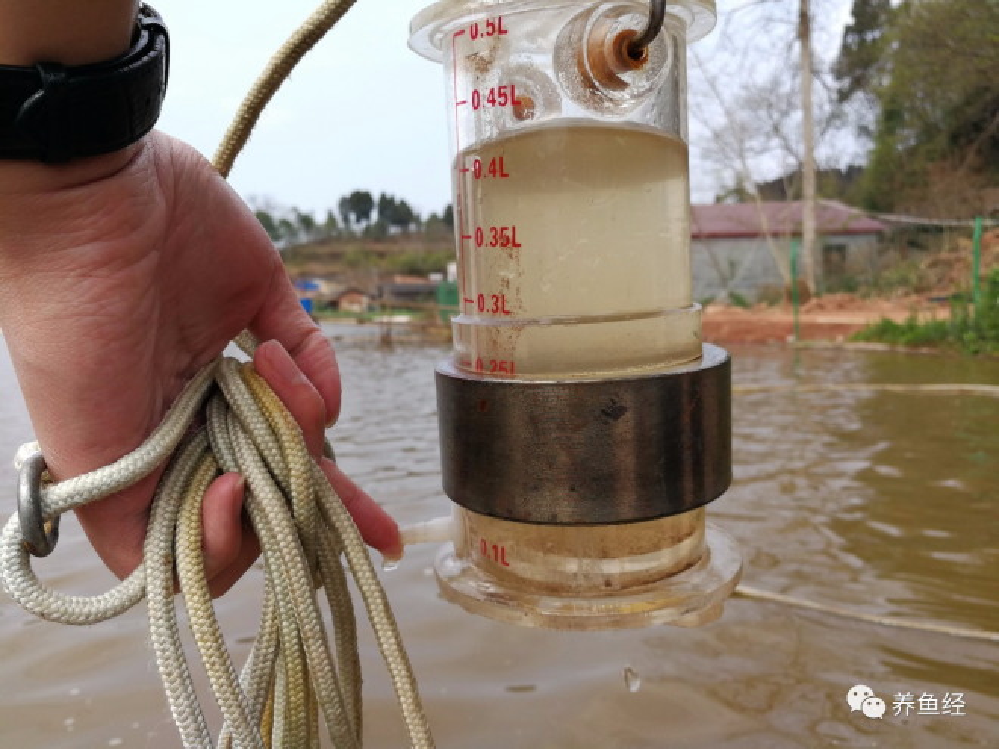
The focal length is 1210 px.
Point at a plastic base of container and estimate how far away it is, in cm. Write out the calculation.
Position in the image: (600, 609)
Edges: (445, 596), (736, 584)
Span in the image = sqrt((736 - 445)^2 + (596 - 584)^2) = 291 px
Actual span: about 7.8 cm
Distance from the camera = focal length * actual span / span in the image = 1210 * 7.8 / 291 = 32.4 cm
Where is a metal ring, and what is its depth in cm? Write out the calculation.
Position in the image: (32, 509)
Edges: (29, 456), (41, 556)
Span in the image = sqrt((41 - 29)^2 + (556 - 456)^2) = 101 px
Actual span: about 2.6 cm
Distance from the camera = focal length * actual span / span in the image = 1210 * 2.6 / 101 = 31.1 cm
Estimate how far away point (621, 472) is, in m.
0.32
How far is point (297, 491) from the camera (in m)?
0.33
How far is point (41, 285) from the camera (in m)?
0.31
